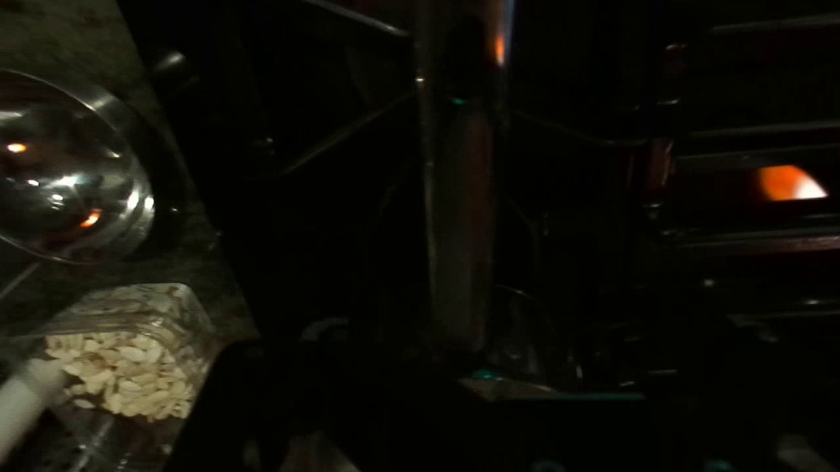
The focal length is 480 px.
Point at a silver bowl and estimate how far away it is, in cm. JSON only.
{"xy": [77, 200], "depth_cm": 30.2}
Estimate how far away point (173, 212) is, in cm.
34.9
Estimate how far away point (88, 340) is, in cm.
37.2
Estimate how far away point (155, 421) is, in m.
0.427
